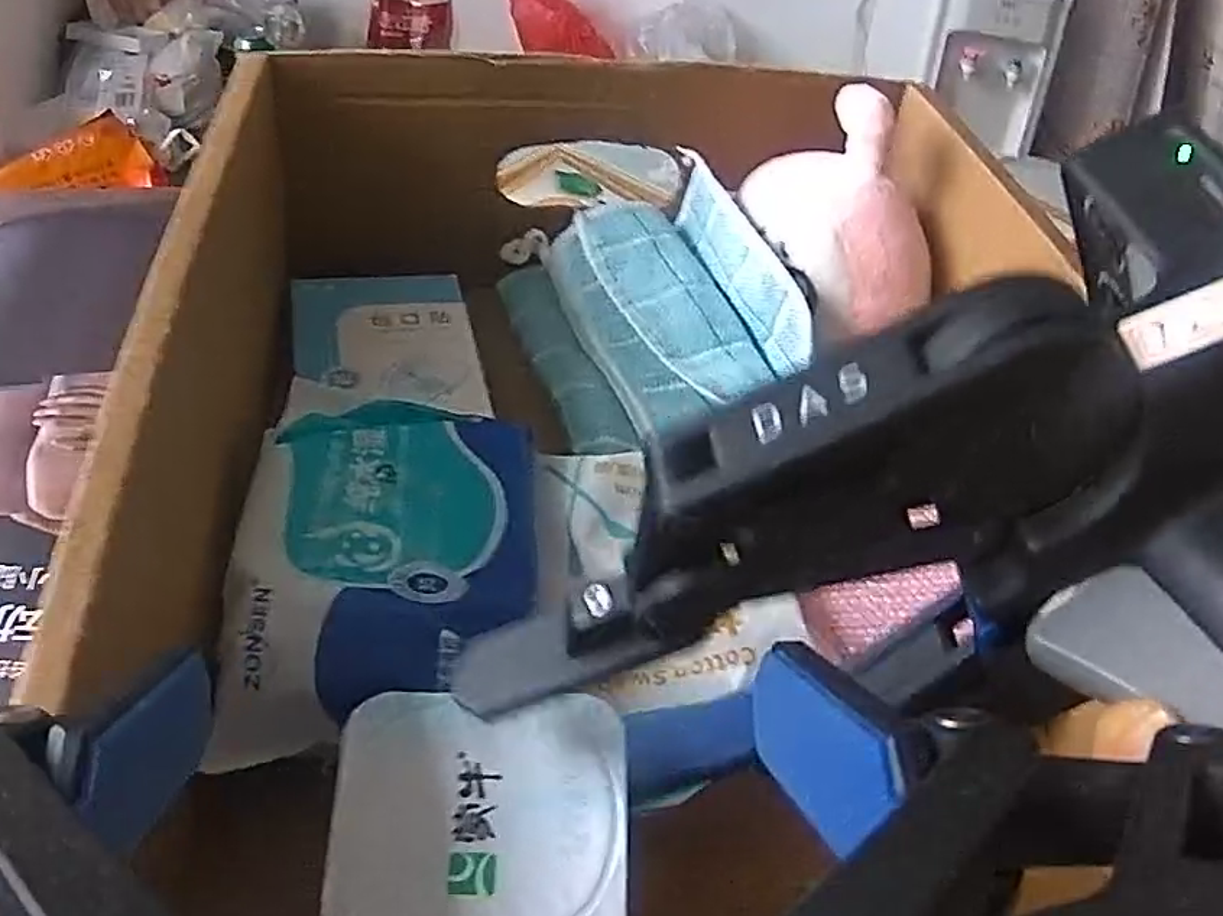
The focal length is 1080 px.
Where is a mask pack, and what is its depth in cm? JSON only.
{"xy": [386, 334], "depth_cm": 42.0}
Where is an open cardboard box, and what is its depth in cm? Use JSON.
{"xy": [169, 348], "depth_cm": 26.5}
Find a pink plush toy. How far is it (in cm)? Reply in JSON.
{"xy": [856, 233], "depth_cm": 38.7}
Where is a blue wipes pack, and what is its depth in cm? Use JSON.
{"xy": [386, 536], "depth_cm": 31.1}
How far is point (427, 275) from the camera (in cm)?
45.5
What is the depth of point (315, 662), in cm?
27.5
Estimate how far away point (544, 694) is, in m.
0.219
